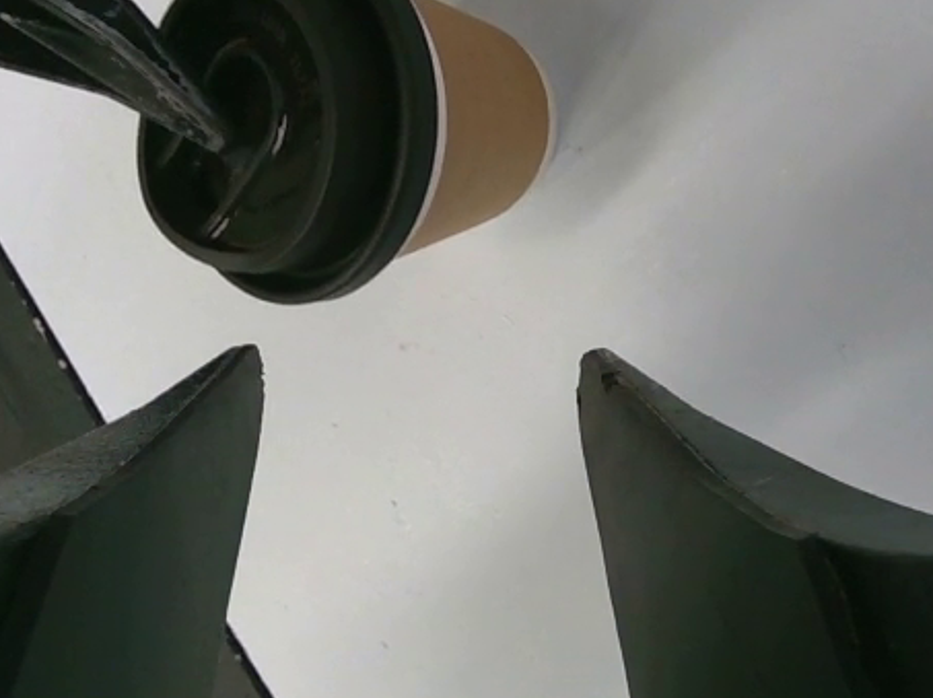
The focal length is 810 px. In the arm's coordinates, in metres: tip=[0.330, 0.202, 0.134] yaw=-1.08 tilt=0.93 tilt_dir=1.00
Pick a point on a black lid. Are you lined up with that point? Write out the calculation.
Black lid: pixel (299, 31)
Spot straight below the gripper: (639, 290)
Gap right in the picture: about -0.037 m
Gap up in the picture: about 0.065 m
Picture right, in the arm's axes = (cos(yaw), sin(yaw)) = (cos(-1.08), sin(-1.08)) = (0.471, -0.882)
Picture up, in the arm's axes = (-sin(yaw), cos(yaw)) = (0.882, 0.471)
Move = gap right * picture right + gap up * picture up = -0.037 * (0.471, -0.882) + 0.065 * (0.882, 0.471) = (0.040, 0.063) m
Goal = tip + move = (0.330, 0.202) + (0.040, 0.063) = (0.370, 0.265) m
Length of the move = sqrt(0.040^2 + 0.063^2) = 0.075 m
Lined up (within 0.02 m)? 0.075 >= 0.02, so no
